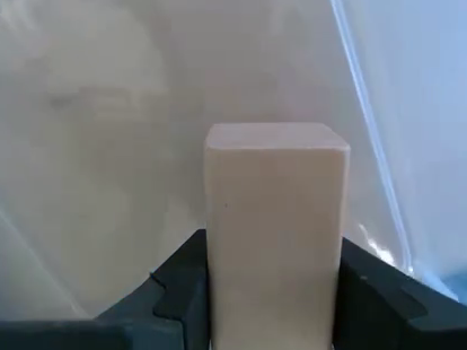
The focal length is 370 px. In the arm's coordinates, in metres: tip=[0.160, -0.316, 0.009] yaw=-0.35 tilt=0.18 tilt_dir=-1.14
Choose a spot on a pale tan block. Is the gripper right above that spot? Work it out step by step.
Pale tan block: at (274, 237)
Where the gripper would land: (260, 248)
Offset right in the image ~ -0.003 m
Offset up in the image ~ 0.023 m
Image right, in the arm's axes = (cos(yaw), sin(yaw)) = (cos(-0.35), sin(-0.35)) = (0.939, -0.343)
Image up, in the arm's axes = (-sin(yaw), cos(yaw)) = (0.343, 0.939)
Move = offset right * image right + offset up * image up = -0.003 * (0.939, -0.343) + 0.023 * (0.343, 0.939) = (0.005, 0.023) m
Goal = tip + move = (0.160, -0.316) + (0.005, 0.023) = (0.165, -0.293) m
Distance to move = sqrt(0.005**2 + 0.023**2) = 0.024 m
Lined up (within 0.02 m)? 0.024 >= 0.02, so no
